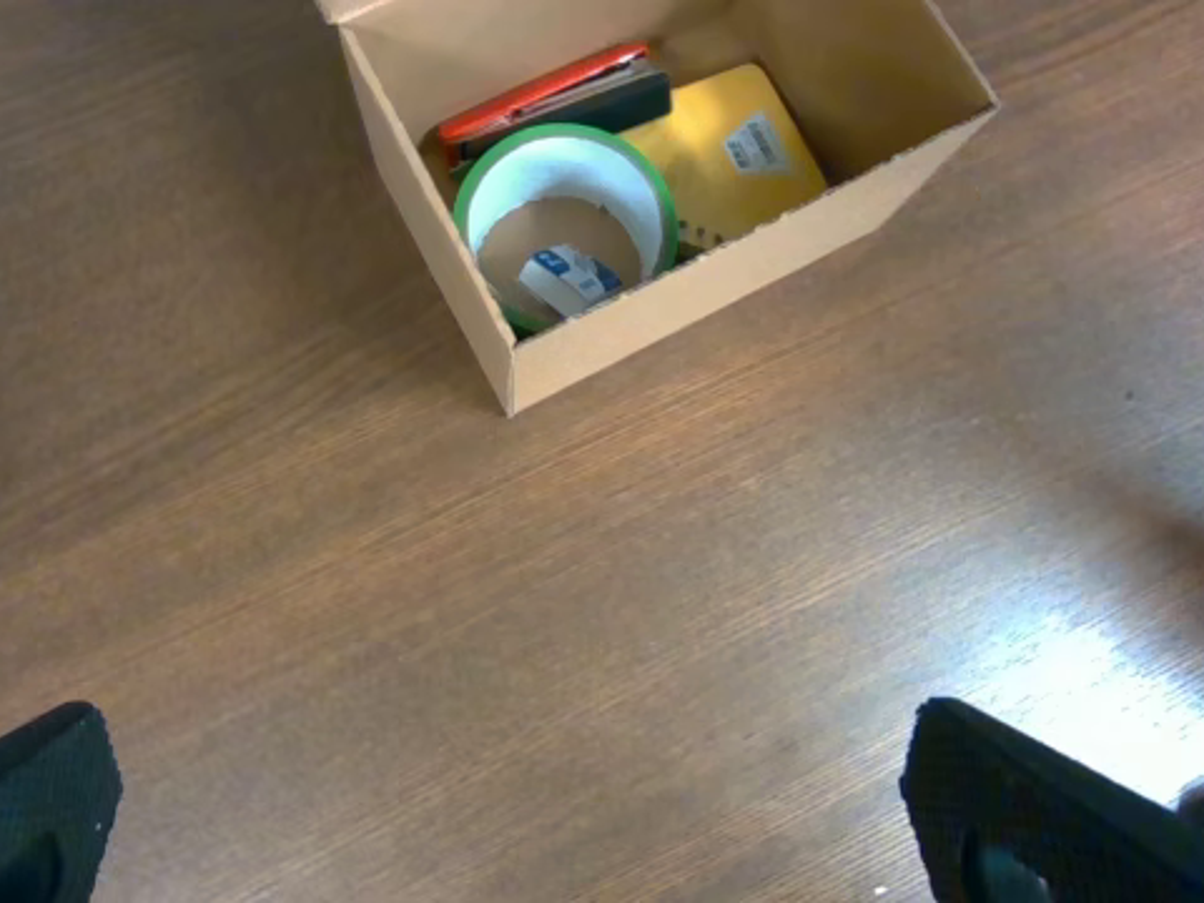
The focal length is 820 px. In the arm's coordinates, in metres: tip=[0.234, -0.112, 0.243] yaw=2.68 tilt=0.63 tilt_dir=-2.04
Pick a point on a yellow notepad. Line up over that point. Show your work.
Yellow notepad: pixel (728, 151)
Going straight down, the gripper lands at: (513, 638)
Gap right in the picture: about 0.093 m
Gap up in the picture: about 0.212 m
Picture right, in the arm's axes = (cos(yaw), sin(yaw)) = (cos(2.68), sin(2.68)) = (-0.895, 0.445)
Picture up, in the arm's axes = (-sin(yaw), cos(yaw)) = (-0.445, -0.895)
Move = gap right * picture right + gap up * picture up = 0.093 * (-0.895, 0.445) + 0.212 * (-0.445, -0.895) = (-0.178, -0.148) m
Target = tip + move = (0.234, -0.112) + (-0.178, -0.148) = (0.056, -0.260) m
Distance to move = sqrt((-0.178)^2 + (-0.148)^2) = 0.231 m
Lined up to begin with (within 0.02 m)? 0.231 >= 0.02, so no
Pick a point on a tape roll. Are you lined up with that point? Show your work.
Tape roll: pixel (555, 161)
Going straight down, the gripper lands at: (513, 638)
Gap right in the picture: about 0.017 m
Gap up in the picture: about 0.198 m
Picture right, in the arm's axes = (cos(yaw), sin(yaw)) = (cos(2.68), sin(2.68)) = (-0.895, 0.445)
Picture up, in the arm's axes = (-sin(yaw), cos(yaw)) = (-0.445, -0.895)
Move = gap right * picture right + gap up * picture up = 0.017 * (-0.895, 0.445) + 0.198 * (-0.445, -0.895) = (-0.103, -0.170) m
Target = tip + move = (0.234, -0.112) + (-0.103, -0.170) = (0.131, -0.282) m
Distance to move = sqrt((-0.103)^2 + (-0.170)^2) = 0.199 m
Lined up (within 0.02 m)? 0.199 >= 0.02, so no
